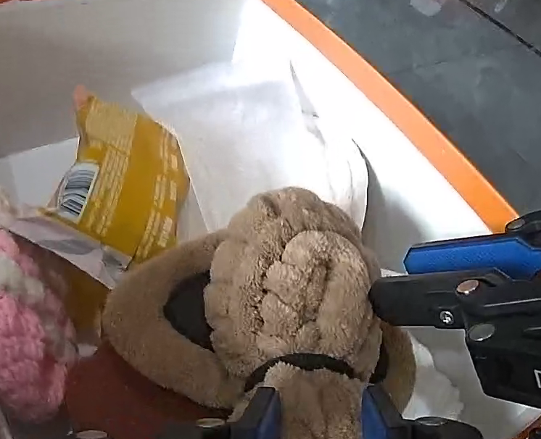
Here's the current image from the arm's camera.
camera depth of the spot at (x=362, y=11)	62 in.
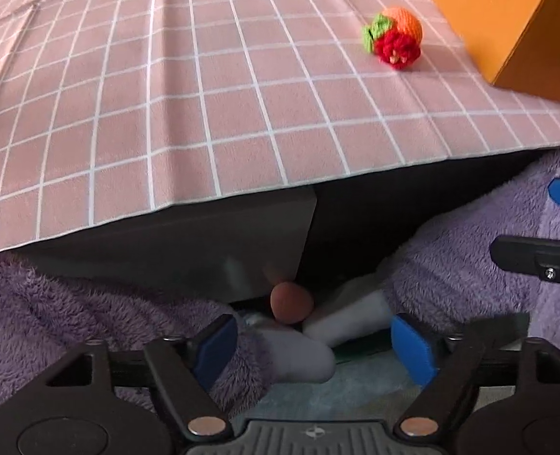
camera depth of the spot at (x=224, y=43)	10 in.
